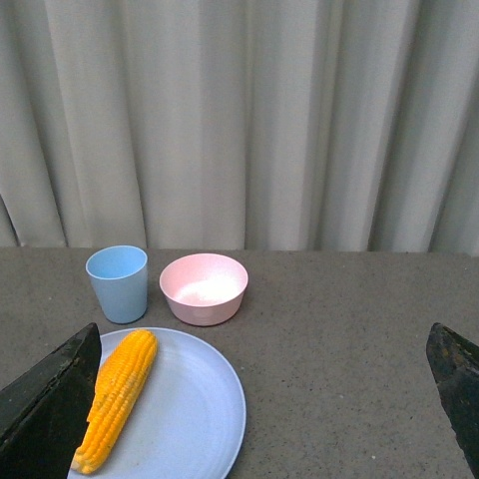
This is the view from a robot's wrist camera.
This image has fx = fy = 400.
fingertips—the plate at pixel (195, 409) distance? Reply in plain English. 342 millimetres, roughly.
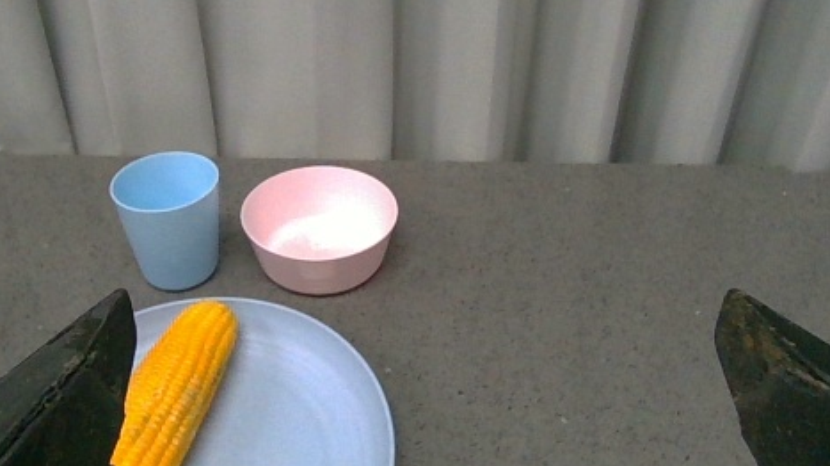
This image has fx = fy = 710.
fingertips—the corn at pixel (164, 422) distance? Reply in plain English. 320 millimetres, roughly.
